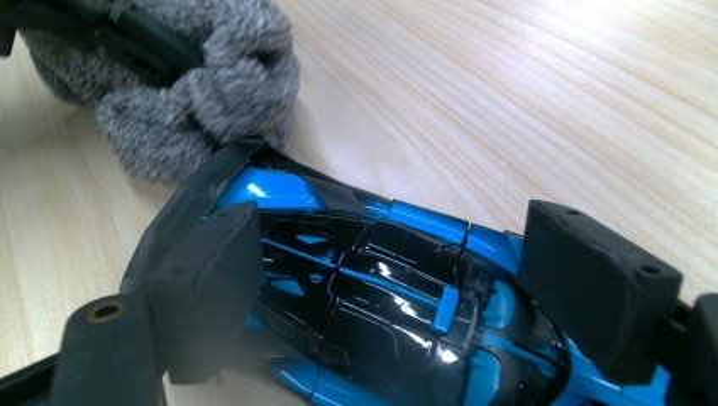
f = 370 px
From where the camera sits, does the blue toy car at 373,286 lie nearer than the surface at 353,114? Yes
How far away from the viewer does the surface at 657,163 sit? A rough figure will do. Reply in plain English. Somewhere near 14 cm.
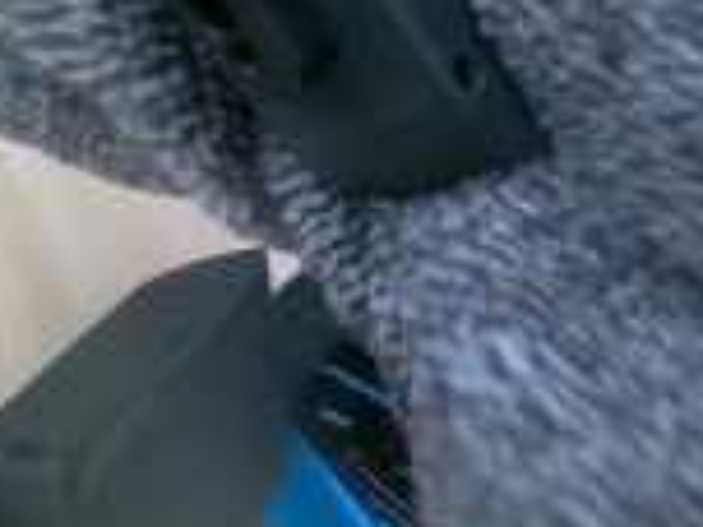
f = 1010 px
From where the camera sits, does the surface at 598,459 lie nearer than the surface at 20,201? Yes
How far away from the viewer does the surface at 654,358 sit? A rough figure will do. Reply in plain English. Somewhere near 8 cm.
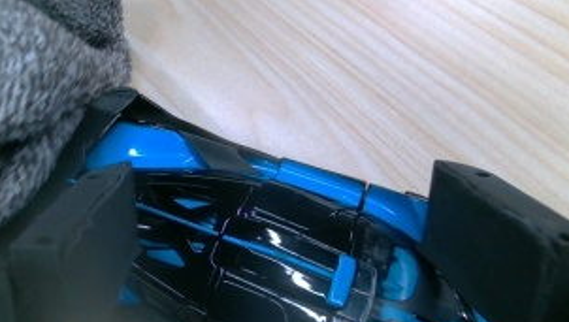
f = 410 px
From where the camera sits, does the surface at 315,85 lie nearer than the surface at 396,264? No
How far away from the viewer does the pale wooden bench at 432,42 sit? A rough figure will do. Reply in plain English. Somewhere near 17 cm.
